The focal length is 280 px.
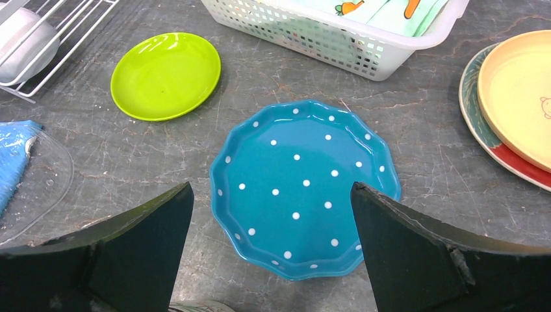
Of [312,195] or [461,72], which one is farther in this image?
[461,72]

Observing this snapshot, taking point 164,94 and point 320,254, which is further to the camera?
point 164,94

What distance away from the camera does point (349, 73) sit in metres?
0.379

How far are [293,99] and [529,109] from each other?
27.5 centimetres

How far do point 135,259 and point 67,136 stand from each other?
14.35 inches

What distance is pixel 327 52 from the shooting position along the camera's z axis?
0.352 metres

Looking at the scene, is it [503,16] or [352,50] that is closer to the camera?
[352,50]

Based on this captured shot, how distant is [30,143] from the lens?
353 mm

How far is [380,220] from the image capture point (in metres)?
0.109

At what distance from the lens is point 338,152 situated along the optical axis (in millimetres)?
319

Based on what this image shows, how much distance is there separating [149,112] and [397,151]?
313 mm

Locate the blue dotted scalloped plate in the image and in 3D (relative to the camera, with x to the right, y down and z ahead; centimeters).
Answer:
[305, 185], at (3.4, 3.1, 30.5)

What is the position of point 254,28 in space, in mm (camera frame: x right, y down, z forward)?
(-27, -177, 388)

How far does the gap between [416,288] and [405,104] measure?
0.316 m

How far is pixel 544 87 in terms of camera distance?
0.332 meters

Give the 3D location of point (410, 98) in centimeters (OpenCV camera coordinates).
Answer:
(17.3, -7.4, 35.6)

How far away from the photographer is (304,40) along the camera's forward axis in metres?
0.352

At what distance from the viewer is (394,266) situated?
0.097 m
